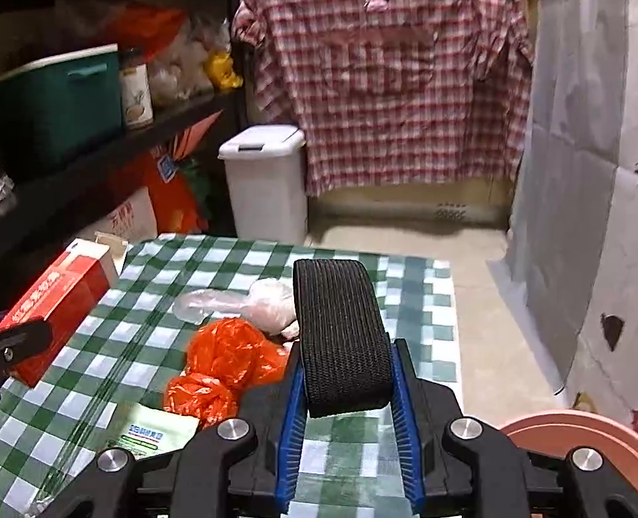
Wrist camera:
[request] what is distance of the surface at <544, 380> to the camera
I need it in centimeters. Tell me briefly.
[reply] Along the camera's viewing axis, the surface at <544, 380> is 70.5cm out.
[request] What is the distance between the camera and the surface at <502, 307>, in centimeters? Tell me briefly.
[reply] In this image, the depth of the surface at <502, 307> is roughly 91.8cm.
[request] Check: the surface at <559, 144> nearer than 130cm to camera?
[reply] Yes
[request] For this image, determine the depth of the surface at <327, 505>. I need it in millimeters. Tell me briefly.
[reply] The z-distance from the camera to the surface at <327, 505> is 252mm.
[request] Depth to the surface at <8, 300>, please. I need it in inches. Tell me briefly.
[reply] The surface at <8, 300> is at a depth of 20.8in.
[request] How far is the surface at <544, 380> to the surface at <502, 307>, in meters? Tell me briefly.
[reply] The straight-line distance between the surface at <544, 380> and the surface at <502, 307> is 0.250m.
